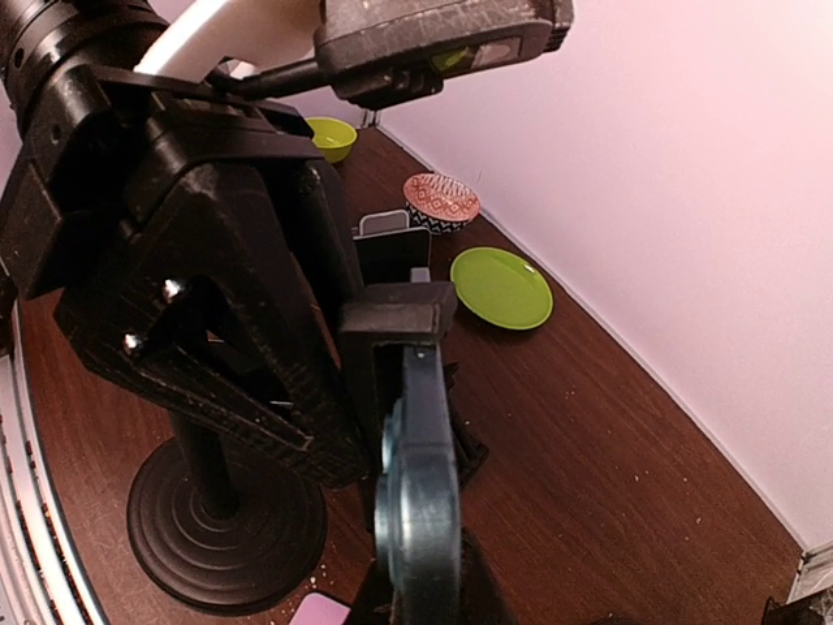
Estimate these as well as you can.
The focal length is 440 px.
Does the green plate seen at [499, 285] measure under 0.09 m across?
no
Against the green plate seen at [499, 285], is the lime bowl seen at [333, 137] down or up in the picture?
up
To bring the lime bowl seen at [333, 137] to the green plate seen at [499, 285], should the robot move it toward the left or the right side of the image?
right
